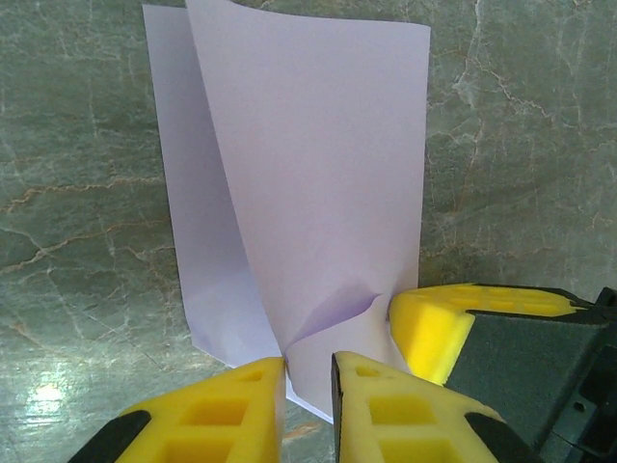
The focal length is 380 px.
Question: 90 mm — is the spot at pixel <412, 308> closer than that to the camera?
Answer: no

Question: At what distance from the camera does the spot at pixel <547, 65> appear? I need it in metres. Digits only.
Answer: 0.171

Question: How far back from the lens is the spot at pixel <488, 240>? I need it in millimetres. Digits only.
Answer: 178

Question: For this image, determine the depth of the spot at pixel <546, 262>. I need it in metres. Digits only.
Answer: 0.201

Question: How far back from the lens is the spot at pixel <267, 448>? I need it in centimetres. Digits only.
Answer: 6.7

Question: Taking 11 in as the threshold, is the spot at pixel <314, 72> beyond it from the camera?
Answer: no

